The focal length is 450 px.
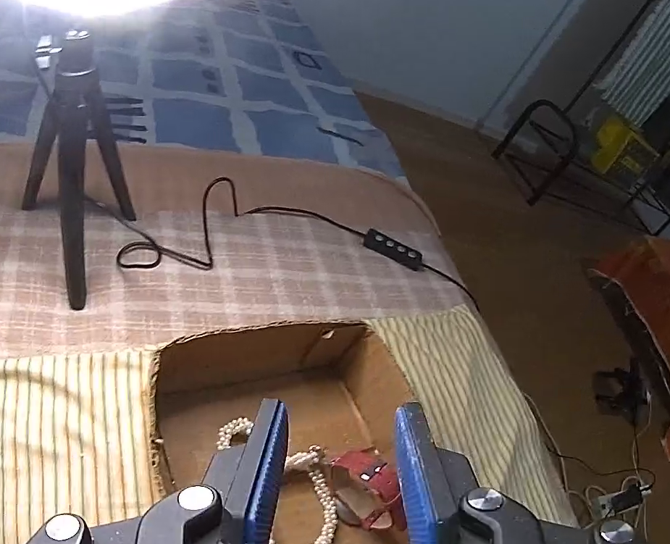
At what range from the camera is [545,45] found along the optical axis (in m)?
1.753

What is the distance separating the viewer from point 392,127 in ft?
5.439

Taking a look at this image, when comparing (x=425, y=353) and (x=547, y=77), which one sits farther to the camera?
(x=547, y=77)

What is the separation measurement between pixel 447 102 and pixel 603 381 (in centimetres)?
140.3

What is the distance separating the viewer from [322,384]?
1.137 ft

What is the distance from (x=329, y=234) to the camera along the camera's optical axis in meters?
0.488

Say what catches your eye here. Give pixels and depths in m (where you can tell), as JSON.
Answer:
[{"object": "red watch", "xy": [371, 484], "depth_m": 0.249}, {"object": "open cardboard box", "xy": [375, 388], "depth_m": 0.329}, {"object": "tripod", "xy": [72, 183], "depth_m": 0.272}, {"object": "long pearl necklace", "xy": [316, 534]}]

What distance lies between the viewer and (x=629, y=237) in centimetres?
223.0

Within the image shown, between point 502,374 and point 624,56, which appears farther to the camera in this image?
point 624,56

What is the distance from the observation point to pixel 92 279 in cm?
33.0

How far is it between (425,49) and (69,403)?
185.6 cm

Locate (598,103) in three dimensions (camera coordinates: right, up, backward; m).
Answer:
(1.349, 0.890, -1.902)

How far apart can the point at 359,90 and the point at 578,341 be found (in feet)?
4.252

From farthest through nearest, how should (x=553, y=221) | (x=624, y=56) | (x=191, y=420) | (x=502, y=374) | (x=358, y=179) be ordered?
(x=553, y=221) → (x=624, y=56) → (x=358, y=179) → (x=502, y=374) → (x=191, y=420)

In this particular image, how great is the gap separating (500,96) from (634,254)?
3.364 ft

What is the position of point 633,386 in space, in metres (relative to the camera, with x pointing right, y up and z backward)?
(0.848, -0.311, -1.034)

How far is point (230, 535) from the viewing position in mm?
68

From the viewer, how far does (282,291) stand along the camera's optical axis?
0.407 meters
